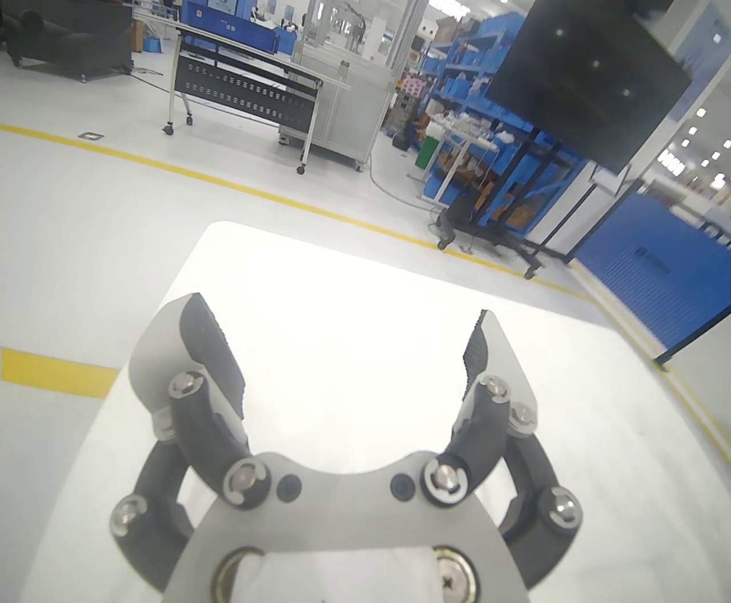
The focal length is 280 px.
The estimated depth of the spot at pixel <88, 105> from the camera is 2.01 metres.
The estimated distance from the spot at pixel <125, 424> to the spot at pixel <637, 338> is 3.65 metres.
The spot at pixel <378, 73> lies at a distance from the spot at pixel <83, 29> of about 2.72 metres.
Of the spot at pixel <637, 338> and the spot at pixel <623, 422>, the camera is farther from the spot at pixel <637, 338>.
In the comparison between the spot at pixel <83, 29> and the spot at pixel <125, 424>, the closer to the camera is the spot at pixel <125, 424>.
The spot at pixel <633, 294> lies at roughly 2.50 metres from the camera.
